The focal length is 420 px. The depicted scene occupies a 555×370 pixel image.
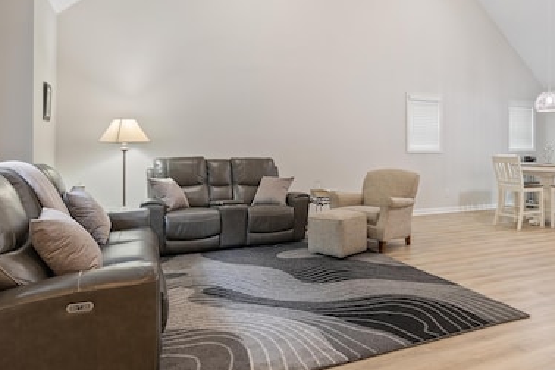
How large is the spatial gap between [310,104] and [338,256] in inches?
110

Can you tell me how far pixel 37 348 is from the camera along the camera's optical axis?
6.59ft

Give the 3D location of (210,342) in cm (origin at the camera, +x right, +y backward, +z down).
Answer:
(-38, -267, 93)

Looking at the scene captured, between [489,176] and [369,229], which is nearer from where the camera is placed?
[369,229]

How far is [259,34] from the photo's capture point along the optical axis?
611 cm

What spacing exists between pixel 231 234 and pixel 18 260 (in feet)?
9.43

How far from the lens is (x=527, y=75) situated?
802 cm

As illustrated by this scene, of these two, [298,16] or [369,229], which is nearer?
[369,229]

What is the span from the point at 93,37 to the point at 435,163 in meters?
5.65

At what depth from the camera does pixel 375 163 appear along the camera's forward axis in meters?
6.88

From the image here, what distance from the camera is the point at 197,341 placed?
2689mm

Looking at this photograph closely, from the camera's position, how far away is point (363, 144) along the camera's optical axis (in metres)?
6.78

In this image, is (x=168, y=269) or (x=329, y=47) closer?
(x=168, y=269)

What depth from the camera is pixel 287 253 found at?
15.5ft

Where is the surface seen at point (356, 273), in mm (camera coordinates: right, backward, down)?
(745, -3946, 809)

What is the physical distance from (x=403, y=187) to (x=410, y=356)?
2.81 m

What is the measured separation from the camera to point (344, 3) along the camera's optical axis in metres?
6.51

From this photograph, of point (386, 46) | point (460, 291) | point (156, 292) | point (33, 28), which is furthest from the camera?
point (386, 46)

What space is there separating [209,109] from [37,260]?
392 cm

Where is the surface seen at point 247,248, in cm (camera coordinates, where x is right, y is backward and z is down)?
(-32, -499, 71)

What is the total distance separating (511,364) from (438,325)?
55 cm

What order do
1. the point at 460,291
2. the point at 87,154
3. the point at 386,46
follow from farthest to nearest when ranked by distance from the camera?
the point at 386,46 → the point at 87,154 → the point at 460,291

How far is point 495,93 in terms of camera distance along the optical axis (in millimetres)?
7716
